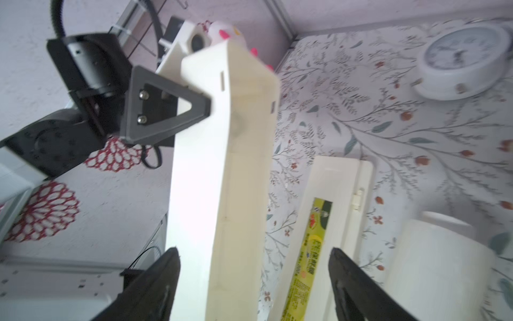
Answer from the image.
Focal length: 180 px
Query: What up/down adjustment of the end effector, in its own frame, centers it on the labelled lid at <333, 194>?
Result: It's 8.1 cm down in the gripper's frame.
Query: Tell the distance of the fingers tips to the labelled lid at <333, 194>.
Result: Around 21.5 cm, I'd say.
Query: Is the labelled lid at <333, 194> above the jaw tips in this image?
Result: Yes.
